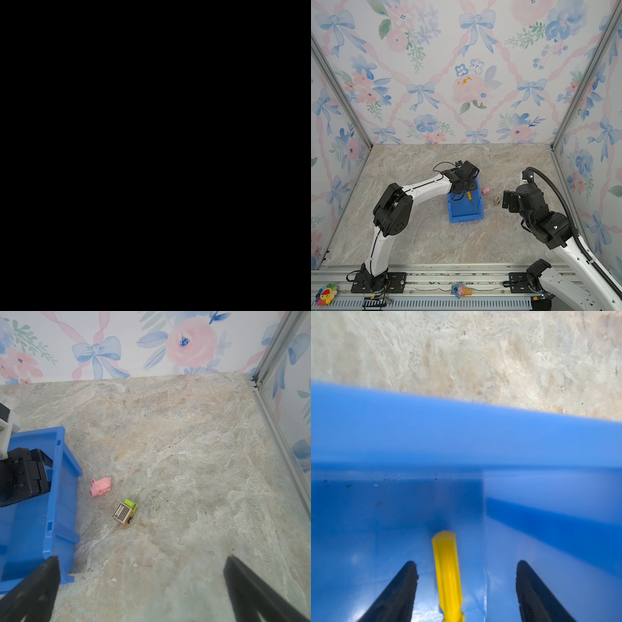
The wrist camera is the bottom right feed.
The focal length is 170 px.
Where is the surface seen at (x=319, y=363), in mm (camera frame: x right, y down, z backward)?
(-102, -67, -122)

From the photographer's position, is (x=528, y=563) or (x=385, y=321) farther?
(x=385, y=321)

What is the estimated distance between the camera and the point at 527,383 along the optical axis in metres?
0.174

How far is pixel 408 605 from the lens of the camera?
79 millimetres

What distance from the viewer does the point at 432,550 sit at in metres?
0.136

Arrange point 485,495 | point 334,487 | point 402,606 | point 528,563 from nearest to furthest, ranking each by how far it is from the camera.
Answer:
point 402,606
point 528,563
point 334,487
point 485,495

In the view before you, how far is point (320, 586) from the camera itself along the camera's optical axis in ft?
0.374

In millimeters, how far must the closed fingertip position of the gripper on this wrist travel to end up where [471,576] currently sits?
60

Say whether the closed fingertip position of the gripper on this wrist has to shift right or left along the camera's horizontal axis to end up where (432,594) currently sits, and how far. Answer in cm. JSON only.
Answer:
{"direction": "left", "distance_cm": 2.6}

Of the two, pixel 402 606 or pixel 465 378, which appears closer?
pixel 402 606

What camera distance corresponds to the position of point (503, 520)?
0.118 meters

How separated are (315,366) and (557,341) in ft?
0.728

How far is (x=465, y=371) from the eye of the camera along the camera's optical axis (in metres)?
0.155

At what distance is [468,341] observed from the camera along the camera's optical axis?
15.8 cm

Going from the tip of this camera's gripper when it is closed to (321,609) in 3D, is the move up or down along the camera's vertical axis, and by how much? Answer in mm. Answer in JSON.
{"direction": "down", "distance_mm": 36}

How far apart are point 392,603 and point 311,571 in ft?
0.295

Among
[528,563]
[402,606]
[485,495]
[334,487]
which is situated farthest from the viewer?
[485,495]

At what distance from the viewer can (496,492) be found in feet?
0.422

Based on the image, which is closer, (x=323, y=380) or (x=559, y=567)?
(x=559, y=567)

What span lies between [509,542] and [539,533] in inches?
1.21

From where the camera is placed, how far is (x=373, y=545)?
12.4cm

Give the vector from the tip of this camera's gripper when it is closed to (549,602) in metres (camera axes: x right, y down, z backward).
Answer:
(0.032, -0.005, 0.029)

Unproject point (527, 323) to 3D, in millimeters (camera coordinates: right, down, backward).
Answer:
(61, -135, -178)

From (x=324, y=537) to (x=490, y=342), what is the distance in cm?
19.8

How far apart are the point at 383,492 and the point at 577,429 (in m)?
0.124

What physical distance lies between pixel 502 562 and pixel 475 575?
0.037m

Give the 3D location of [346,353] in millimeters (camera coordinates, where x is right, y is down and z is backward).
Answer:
(-87, -77, -128)
